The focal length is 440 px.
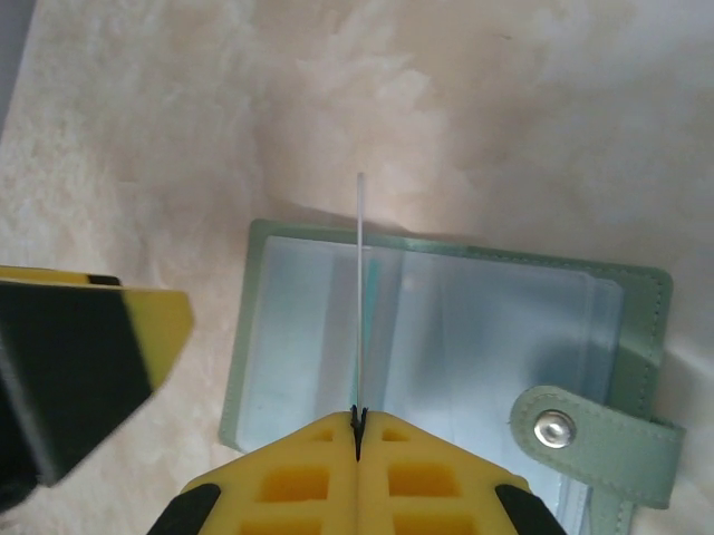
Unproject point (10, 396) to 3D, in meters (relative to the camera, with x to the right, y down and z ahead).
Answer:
(-0.092, 0.033, 0.116)

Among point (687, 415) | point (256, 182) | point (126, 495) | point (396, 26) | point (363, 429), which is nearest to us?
point (363, 429)

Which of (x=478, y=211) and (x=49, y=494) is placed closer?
(x=478, y=211)

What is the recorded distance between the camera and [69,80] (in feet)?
1.066

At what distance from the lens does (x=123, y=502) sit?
0.265 meters

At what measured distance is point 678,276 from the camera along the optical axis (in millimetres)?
122

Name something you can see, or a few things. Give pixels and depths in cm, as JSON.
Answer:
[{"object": "grey-green card holder", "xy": [446, 368], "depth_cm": 14.9}]

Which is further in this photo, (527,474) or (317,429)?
(527,474)

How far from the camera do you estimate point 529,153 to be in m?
0.145

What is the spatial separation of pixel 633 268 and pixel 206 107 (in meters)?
0.215

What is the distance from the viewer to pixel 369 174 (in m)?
0.179

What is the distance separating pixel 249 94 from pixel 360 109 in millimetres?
70

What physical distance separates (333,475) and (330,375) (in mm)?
103

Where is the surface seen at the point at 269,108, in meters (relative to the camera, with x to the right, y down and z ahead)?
(-0.042, -0.079, 0.211)

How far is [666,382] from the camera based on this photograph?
0.122 m

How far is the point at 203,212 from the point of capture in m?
0.234

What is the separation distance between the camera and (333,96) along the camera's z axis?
0.190 meters

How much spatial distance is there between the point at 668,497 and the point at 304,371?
0.397ft
